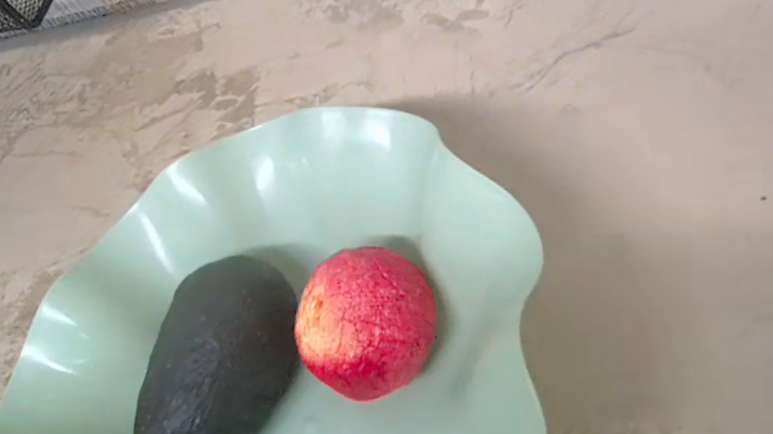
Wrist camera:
Q1. Move the avocado, not the camera: which way, horizontally, gets it centred in the image?
A1. right

Q2. In the picture, would the red apple be moved right or left to get to the avocado?
A2. left

Q3. Is the red apple narrow enough to fit in a gripper that opens to 100 mm? Return a boolean.
A3. true

